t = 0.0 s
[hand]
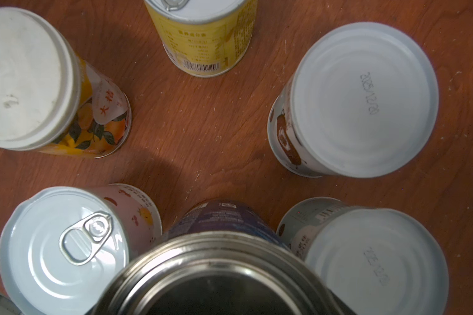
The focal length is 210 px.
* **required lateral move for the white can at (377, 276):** Right.
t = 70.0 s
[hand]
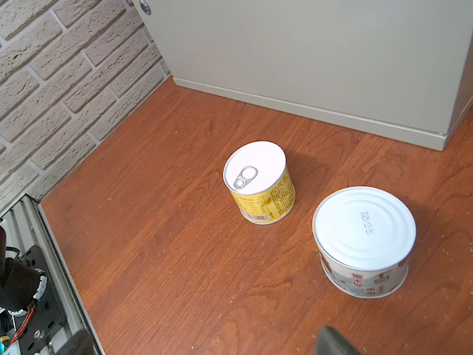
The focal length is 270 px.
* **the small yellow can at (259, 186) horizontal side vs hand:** Right.
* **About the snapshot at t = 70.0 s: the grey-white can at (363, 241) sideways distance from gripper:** Right 0.133 m.
